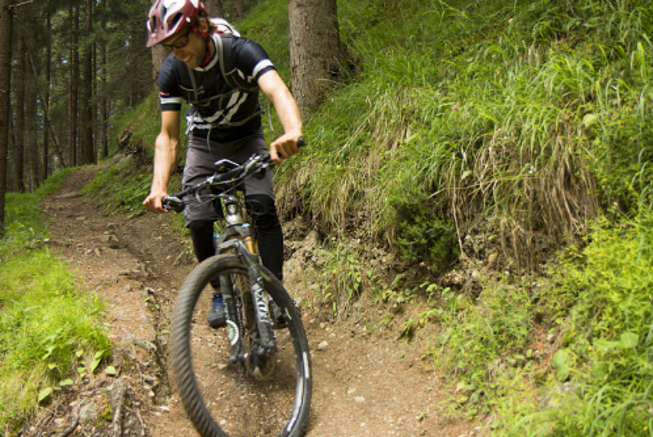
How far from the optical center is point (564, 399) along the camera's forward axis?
219 centimetres

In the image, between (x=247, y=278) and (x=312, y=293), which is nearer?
(x=247, y=278)

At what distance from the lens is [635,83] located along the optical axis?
2982mm

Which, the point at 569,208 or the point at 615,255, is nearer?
the point at 615,255

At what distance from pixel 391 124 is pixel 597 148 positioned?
202 cm

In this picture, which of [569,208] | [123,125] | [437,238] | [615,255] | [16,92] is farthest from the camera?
[16,92]

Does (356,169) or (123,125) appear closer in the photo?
(356,169)

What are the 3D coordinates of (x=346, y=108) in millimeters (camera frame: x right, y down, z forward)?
(226, -1225, 5227)

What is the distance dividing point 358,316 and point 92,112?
88.5 feet

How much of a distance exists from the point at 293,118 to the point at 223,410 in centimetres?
171

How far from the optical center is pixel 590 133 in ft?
9.73

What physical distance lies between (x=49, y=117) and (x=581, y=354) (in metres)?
29.3

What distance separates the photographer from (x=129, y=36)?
712 inches

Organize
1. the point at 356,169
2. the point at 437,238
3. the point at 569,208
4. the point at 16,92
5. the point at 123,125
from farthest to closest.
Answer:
the point at 16,92 → the point at 123,125 → the point at 356,169 → the point at 437,238 → the point at 569,208

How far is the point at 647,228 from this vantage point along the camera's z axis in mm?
2320

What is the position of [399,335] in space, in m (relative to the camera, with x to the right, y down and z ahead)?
(0.57, 0.91, 3.73)

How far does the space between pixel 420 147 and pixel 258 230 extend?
1510mm

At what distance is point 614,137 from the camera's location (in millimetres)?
2715

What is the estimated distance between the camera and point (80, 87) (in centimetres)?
2946

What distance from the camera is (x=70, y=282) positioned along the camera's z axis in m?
4.98

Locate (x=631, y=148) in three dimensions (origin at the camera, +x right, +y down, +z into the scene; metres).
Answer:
(1.69, -0.39, 2.62)

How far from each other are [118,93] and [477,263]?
20190 millimetres

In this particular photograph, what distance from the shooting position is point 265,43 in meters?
10.4
